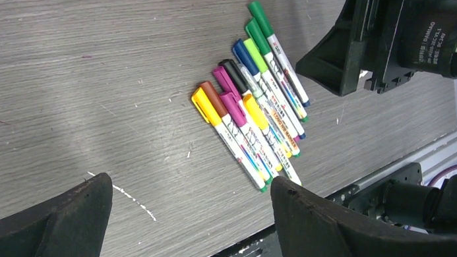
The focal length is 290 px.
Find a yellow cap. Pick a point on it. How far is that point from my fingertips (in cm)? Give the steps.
Where the fingertips would meet: pixel (190, 181), depth ≈ 14.9 cm
Yellow cap: pixel (200, 99), depth ≈ 28.5 cm
Forward = object depth - fingertip depth = 28.5 - 14.9 = 13.6 cm
Right of the fingertips ≈ 0.8 cm
Down from the fingertips ≈ -6.6 cm
Distance = sqrt(forward^2 + right^2 + down^2) = sqrt(13.6^2 + 0.8^2 + (-6.6)^2) = 15.1 cm
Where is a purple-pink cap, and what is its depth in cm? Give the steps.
Location: (229, 96)
Edges: (226, 92), (245, 124)
Size in pixels = sqrt((245 - 226)^2 + (124 - 92)^2) = 37 px
Real size ≈ 4.0 cm
Depth = focal length * real size / size in pixels = 290 * 4.0 / 37 = 31.4 cm
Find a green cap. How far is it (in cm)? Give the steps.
Location: (254, 33)
Edges: (249, 22), (265, 53)
Size in pixels = sqrt((265 - 249)^2 + (53 - 22)^2) = 35 px
Real size ≈ 3.8 cm
Depth = focal length * real size / size in pixels = 290 * 3.8 / 35 = 31.5 cm
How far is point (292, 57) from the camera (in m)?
0.353
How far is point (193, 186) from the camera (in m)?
0.296
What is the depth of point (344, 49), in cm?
26.2
